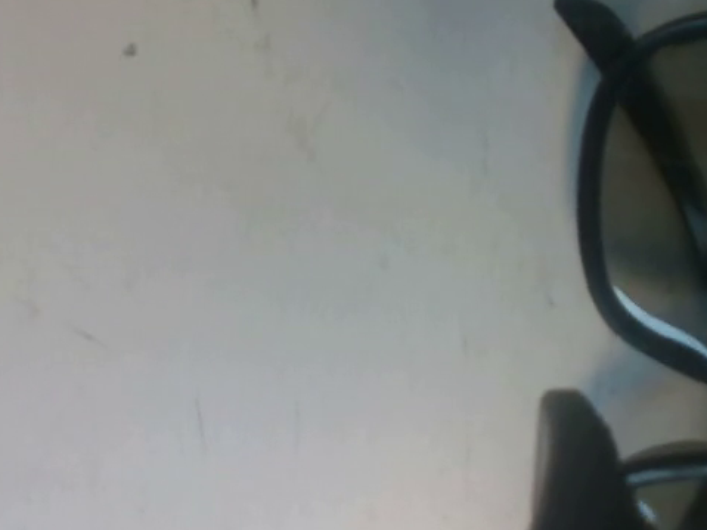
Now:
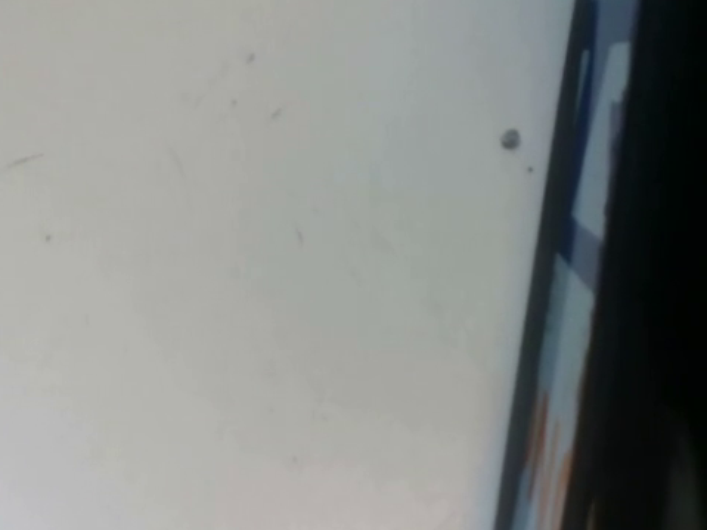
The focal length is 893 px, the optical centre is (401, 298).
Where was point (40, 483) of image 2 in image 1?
out of view
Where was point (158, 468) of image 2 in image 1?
out of view
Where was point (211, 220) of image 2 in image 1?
out of view
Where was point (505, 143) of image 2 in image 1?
out of view
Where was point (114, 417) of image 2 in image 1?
out of view
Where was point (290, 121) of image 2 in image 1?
out of view
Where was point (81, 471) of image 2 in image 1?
out of view
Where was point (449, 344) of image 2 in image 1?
out of view
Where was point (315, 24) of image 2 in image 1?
out of view
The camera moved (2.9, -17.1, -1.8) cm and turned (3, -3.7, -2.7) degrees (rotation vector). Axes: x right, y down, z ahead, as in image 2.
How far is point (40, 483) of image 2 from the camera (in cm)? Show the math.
In image 1: out of view, so can't triangulate
Depth ≈ 17.3 cm
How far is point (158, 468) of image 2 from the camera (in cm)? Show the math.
In image 1: out of view, so can't triangulate
Depth ≈ 17.2 cm
